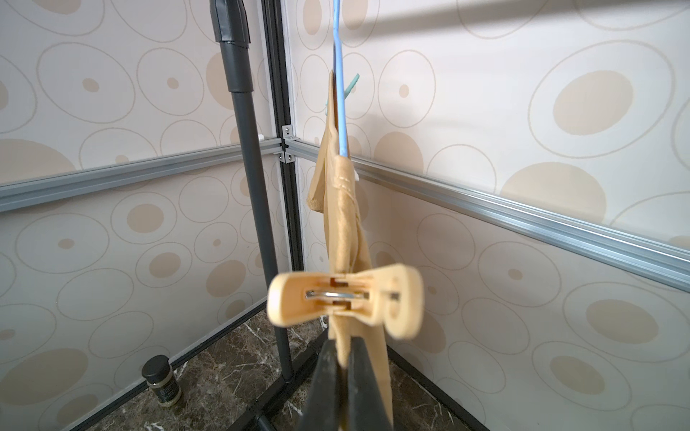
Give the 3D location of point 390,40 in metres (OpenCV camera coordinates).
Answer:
(0.072, -0.251, 0.373)

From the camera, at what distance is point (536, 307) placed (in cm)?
35.9

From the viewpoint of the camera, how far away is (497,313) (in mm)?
405

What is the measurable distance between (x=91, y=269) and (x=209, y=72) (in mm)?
413

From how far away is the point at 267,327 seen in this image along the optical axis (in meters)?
0.65

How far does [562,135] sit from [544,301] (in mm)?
220

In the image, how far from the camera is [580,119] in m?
0.26

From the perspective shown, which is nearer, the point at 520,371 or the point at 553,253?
the point at 553,253

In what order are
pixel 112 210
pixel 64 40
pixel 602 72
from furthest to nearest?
pixel 112 210, pixel 64 40, pixel 602 72

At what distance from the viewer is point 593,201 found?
0.899ft

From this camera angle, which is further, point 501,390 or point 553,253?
point 501,390

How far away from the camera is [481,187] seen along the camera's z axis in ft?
1.16

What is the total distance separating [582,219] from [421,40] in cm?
29.9

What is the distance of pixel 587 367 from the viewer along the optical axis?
13.33 inches

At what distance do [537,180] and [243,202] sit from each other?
598 millimetres

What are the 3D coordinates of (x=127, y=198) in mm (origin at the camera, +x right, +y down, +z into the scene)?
(-404, -28, 449)

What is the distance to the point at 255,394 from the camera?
512 mm
